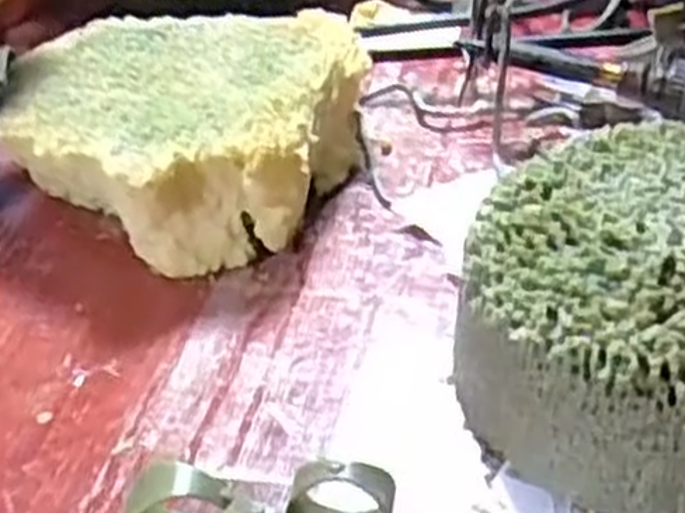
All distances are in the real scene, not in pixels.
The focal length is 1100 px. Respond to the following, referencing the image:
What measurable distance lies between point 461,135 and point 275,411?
0.137m

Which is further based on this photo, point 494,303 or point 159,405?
point 159,405

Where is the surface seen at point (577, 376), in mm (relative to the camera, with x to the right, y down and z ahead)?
(51, 26, 237)

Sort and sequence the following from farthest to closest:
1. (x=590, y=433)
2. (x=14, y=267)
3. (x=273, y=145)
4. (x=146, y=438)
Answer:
(x=14, y=267)
(x=273, y=145)
(x=146, y=438)
(x=590, y=433)

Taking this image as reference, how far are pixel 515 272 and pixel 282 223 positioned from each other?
9.8 cm

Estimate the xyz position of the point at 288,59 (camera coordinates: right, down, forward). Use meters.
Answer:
(-0.017, -0.064, 0.357)

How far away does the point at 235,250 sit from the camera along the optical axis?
341mm

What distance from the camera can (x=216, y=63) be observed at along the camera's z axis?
0.363 m

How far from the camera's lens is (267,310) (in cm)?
32.7

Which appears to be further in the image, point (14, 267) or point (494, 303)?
point (14, 267)

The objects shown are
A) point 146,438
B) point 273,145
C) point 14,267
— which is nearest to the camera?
point 146,438

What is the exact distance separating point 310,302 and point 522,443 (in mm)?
92

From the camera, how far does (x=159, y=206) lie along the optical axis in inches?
12.76

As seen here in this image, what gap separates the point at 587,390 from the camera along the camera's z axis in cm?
23.7

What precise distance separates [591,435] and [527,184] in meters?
0.070

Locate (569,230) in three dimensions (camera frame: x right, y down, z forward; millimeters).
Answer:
(56, -6, 267)

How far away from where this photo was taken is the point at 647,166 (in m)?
0.280

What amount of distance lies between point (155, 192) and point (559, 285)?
4.99 inches

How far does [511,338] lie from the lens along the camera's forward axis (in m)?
0.248

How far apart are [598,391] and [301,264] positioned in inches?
5.07

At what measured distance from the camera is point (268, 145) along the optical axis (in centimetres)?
32.4

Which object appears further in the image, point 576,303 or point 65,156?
point 65,156

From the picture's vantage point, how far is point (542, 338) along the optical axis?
0.243 meters
